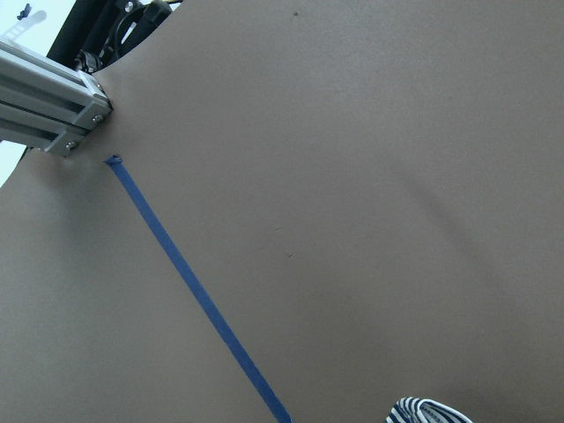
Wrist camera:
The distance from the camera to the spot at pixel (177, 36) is 32.8 cm.
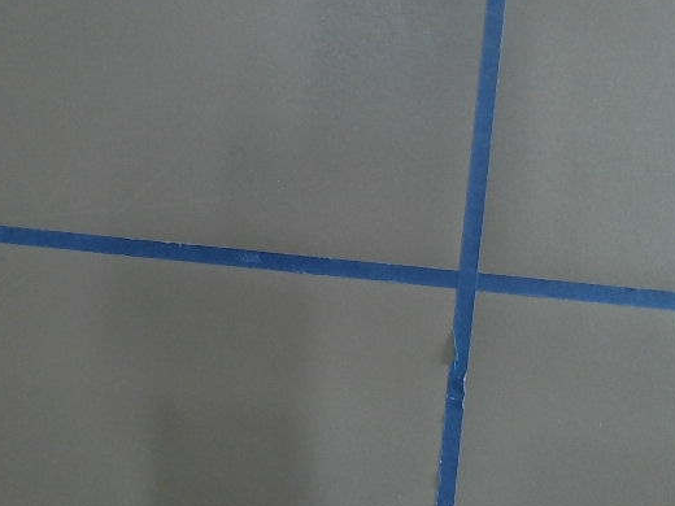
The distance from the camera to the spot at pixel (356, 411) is 33.4 cm.
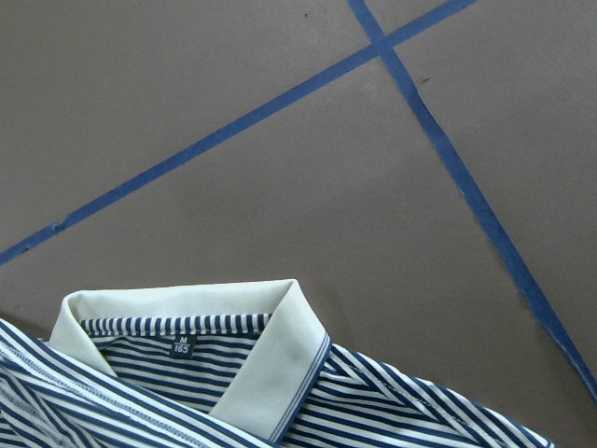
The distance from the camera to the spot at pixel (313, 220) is 27.3 cm.
